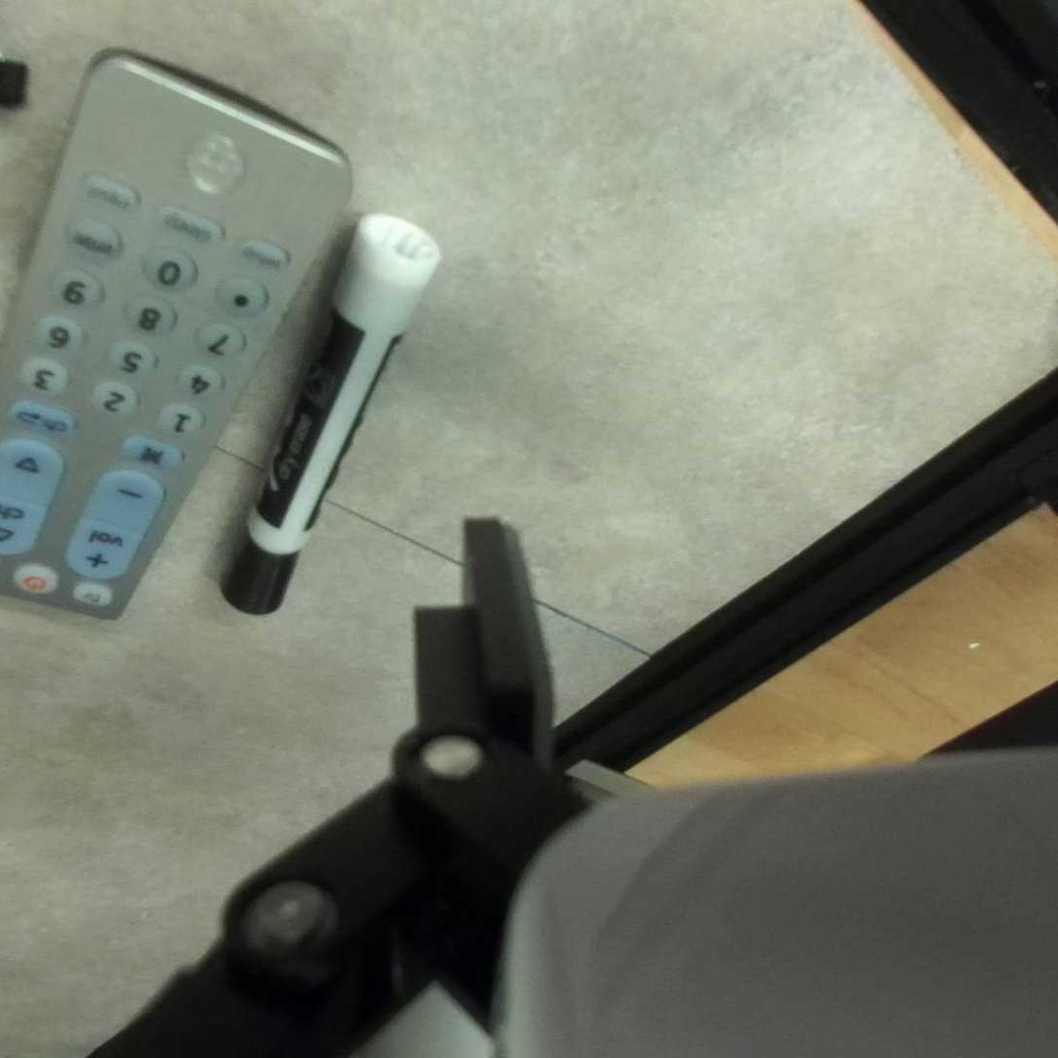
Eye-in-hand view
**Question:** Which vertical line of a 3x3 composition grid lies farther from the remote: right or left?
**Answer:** right

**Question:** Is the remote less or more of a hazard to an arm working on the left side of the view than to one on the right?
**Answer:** more

